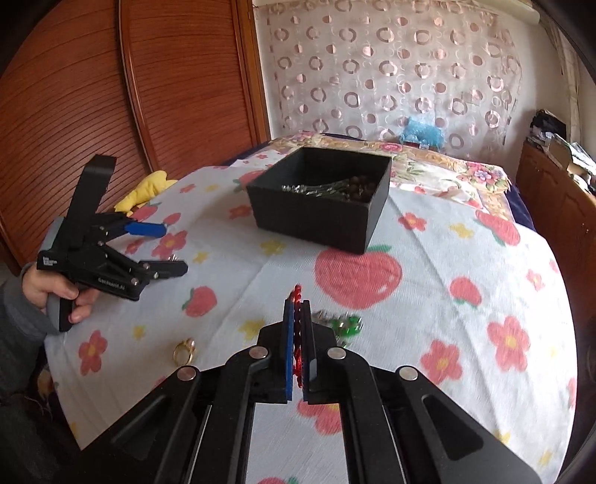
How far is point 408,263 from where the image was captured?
7.81 inches

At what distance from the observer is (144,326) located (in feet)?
0.573

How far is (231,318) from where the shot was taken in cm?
17.7

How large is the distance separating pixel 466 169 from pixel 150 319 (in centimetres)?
139.5

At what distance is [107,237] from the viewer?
0.644ft

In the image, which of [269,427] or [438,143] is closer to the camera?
[269,427]

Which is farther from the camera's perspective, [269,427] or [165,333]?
[165,333]

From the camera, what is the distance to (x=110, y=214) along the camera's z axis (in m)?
0.223

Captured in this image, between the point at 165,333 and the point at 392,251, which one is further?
the point at 392,251

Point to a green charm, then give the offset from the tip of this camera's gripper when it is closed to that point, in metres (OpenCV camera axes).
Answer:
[345, 324], offset (0.033, 0.017, 0.029)

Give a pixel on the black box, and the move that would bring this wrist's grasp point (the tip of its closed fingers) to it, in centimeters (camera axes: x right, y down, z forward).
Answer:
(320, 197), offset (1.9, -8.2, 6.3)

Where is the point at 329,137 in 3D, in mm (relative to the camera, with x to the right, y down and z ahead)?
(210, -734, 1345)

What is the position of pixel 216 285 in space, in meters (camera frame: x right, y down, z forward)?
(-0.076, 0.032, 0.206)

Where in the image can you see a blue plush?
[423, 132]

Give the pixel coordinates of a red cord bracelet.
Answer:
(297,294)

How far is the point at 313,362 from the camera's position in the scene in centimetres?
7.7

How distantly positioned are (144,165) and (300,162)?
830 mm

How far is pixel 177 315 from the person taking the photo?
7.20 inches

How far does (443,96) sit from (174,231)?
2.081 metres

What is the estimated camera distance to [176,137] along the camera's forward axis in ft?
2.708

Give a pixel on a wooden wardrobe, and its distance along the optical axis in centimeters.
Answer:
[130,93], 54.0 centimeters

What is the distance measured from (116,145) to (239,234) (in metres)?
0.822
